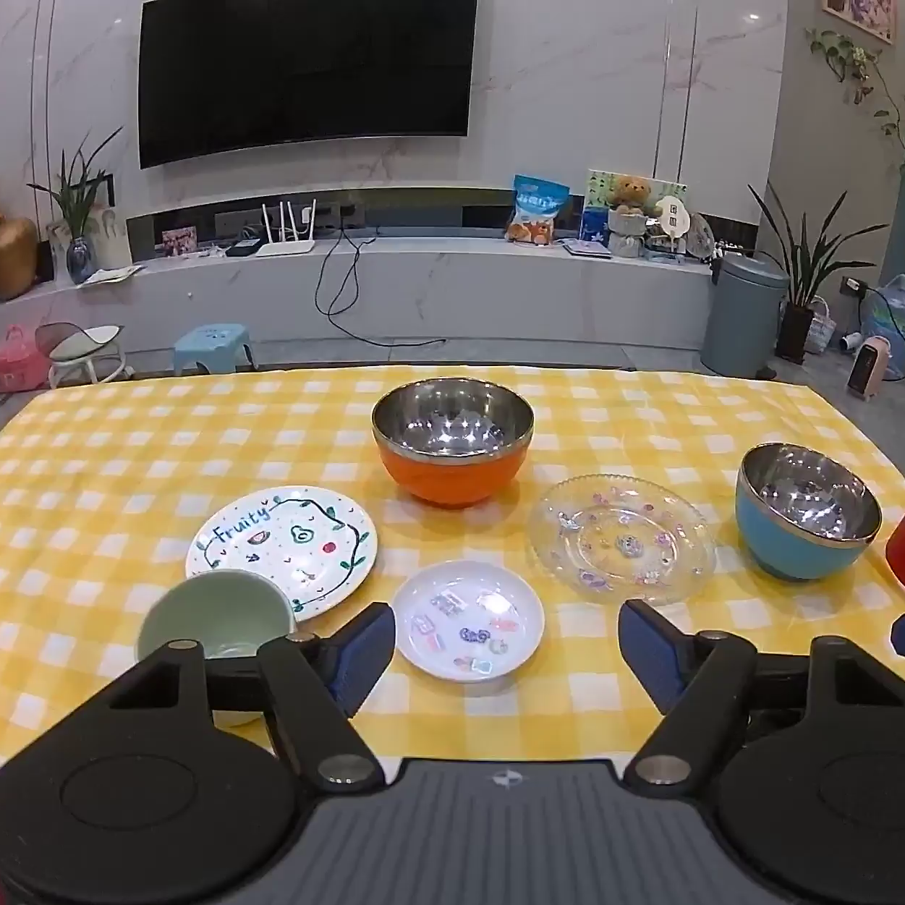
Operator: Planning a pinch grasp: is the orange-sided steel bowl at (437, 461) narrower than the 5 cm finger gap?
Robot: no
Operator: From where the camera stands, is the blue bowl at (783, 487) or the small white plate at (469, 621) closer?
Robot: the small white plate
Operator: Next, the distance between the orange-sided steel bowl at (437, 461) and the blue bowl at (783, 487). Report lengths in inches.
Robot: 11 in
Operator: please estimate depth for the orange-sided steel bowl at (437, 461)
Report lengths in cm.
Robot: 39 cm
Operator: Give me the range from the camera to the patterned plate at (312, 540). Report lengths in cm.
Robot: 40 cm
